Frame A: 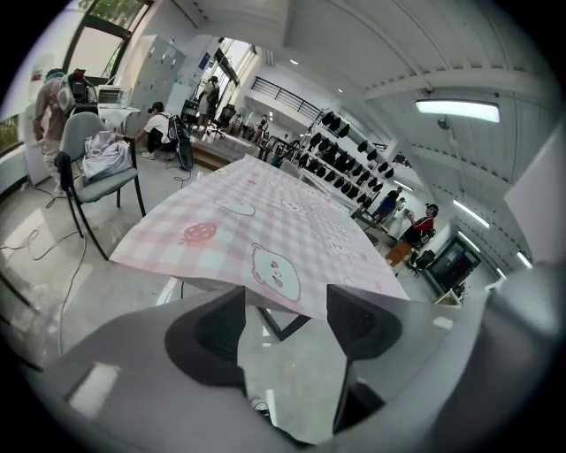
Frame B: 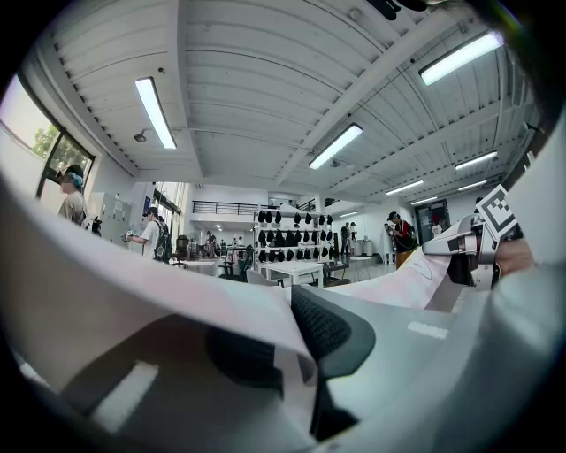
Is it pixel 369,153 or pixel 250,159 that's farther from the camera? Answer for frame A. pixel 369,153
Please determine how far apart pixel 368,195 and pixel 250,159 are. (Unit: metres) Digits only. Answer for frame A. 2.86
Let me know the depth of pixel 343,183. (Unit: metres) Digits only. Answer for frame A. 2.40
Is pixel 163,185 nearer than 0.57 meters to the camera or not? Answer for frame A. No.
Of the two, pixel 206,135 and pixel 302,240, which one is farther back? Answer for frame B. pixel 302,240
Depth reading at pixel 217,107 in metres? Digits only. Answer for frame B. 1.32
